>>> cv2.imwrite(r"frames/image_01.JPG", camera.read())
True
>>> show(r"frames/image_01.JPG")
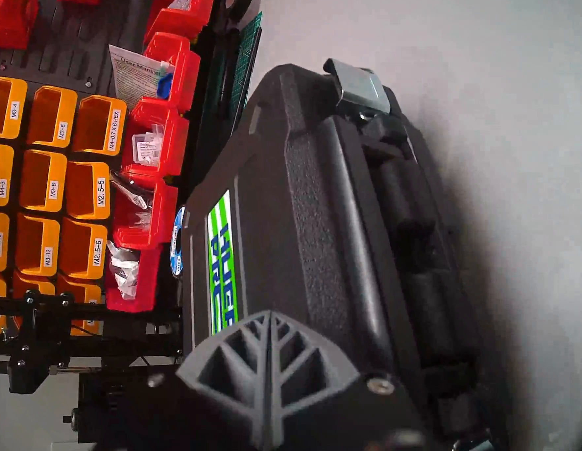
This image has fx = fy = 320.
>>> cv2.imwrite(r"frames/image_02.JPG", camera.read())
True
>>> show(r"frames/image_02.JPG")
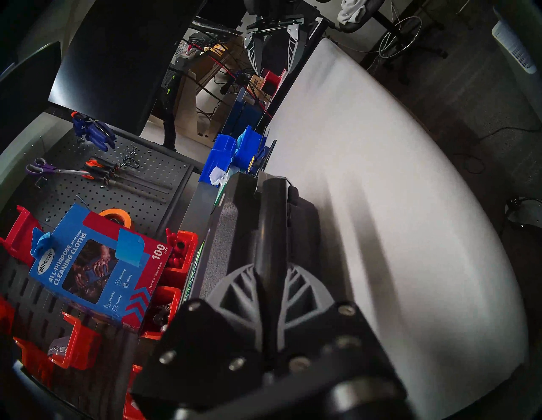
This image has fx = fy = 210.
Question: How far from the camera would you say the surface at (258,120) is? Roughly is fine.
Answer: around 960 millimeters

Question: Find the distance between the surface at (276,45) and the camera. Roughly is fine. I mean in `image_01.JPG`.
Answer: around 430 millimeters

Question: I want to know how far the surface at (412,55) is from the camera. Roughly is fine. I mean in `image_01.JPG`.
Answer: around 237 millimeters

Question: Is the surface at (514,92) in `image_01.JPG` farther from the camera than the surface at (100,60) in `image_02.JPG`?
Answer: no

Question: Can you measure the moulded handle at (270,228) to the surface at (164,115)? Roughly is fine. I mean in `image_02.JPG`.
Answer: around 788 millimeters

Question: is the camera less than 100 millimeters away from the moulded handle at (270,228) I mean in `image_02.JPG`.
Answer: no

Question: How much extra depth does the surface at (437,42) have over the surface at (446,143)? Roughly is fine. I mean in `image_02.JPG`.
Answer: around 186 millimeters

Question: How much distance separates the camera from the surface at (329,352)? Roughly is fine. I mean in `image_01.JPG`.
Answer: around 95 millimeters

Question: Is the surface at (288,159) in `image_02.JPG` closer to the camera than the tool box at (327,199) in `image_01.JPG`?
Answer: no

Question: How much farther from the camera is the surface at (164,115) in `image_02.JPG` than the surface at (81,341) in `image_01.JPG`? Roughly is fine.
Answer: 266 millimeters

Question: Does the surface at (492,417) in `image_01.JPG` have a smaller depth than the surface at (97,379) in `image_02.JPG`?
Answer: yes

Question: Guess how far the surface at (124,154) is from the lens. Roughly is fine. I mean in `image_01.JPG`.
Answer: around 503 millimeters

